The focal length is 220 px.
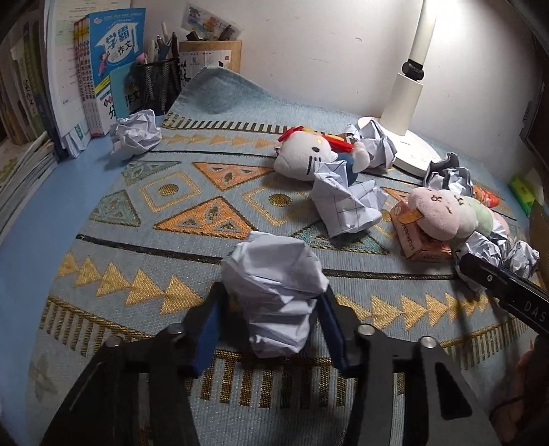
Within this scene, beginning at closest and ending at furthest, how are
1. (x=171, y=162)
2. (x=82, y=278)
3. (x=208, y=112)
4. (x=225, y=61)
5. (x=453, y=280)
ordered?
(x=82, y=278), (x=453, y=280), (x=171, y=162), (x=225, y=61), (x=208, y=112)

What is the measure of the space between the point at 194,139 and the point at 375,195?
207 mm

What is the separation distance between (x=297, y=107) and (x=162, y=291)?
13.28 inches

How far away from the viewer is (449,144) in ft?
1.145

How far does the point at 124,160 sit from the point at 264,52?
10.55 inches

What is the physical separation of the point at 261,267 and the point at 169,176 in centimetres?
14.6

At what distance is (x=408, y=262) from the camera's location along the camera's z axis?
0.154 metres

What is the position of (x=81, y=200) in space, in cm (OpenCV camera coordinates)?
(-19.5, -2.5, 15.8)

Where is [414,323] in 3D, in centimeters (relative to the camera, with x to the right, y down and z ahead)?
(9.9, 6.9, 12.0)

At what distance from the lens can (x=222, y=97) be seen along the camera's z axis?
0.900 feet

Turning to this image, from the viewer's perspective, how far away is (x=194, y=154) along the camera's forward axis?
0.709 feet

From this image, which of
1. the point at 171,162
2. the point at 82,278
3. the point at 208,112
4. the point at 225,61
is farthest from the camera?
the point at 208,112

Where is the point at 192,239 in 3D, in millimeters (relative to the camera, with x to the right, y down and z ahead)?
(-57, 12, 147)

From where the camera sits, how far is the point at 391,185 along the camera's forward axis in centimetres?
22.1

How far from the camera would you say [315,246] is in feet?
0.510

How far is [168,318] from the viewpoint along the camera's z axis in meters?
0.109

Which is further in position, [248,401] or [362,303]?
[362,303]

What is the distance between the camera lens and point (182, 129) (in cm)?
25.4

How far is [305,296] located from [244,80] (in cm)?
30.3

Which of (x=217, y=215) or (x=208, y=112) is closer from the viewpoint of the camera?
(x=217, y=215)

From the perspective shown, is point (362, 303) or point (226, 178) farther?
point (226, 178)

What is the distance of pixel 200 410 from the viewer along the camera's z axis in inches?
3.04

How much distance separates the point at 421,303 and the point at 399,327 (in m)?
0.032
